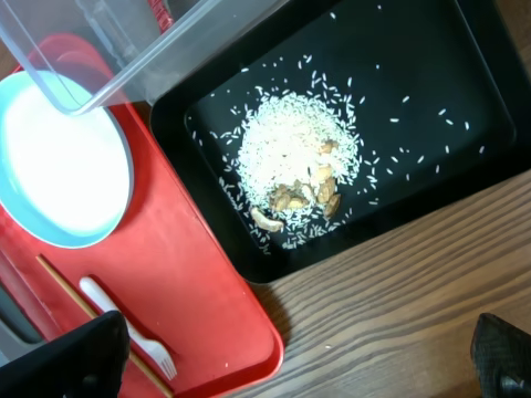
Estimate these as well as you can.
What move in the gripper's own frame would carry the fingertips to the black tray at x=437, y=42?
right: 4.1 inches, up: 2.6 inches and forward: 8.9 inches
if the hand moves 5 inches straight ahead, does it still fall short of the white fork
Answer yes or no.
yes
lateral/vertical alignment correction for the white fork
left: 6.8 inches and down: 10.5 inches
